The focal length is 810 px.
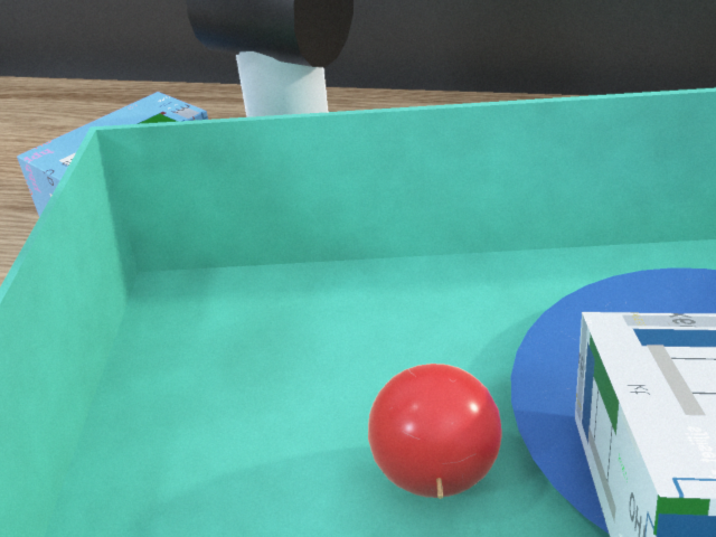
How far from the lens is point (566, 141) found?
536mm

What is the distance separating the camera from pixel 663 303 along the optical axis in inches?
20.33

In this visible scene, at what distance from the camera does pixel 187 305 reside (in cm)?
56.8

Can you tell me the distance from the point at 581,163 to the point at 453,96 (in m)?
0.28

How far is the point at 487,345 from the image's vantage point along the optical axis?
1.687ft

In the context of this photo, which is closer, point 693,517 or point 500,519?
point 693,517

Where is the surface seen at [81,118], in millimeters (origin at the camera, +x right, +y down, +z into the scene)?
(-278, -151, 825)

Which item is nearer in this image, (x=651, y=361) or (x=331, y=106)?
(x=651, y=361)

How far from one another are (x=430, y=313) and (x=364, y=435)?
0.367 ft

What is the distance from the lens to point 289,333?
1.761 ft

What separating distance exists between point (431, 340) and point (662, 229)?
0.20m

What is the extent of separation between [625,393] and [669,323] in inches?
3.39

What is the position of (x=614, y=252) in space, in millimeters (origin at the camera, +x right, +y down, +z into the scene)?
(184, -12, 580)

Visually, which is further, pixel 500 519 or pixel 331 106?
pixel 331 106

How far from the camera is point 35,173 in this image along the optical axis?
2.000 feet

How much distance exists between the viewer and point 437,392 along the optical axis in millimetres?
393

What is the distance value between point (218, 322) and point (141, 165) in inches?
4.63

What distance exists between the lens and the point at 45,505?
0.43 metres

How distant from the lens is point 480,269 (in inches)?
22.70

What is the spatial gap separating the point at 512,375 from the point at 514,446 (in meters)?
0.04

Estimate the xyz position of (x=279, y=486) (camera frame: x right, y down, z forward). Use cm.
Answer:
(-4.2, 11.7, 43.9)

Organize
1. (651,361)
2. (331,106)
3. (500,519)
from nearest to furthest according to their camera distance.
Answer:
(651,361) < (500,519) < (331,106)

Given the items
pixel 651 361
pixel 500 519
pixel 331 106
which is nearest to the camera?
pixel 651 361
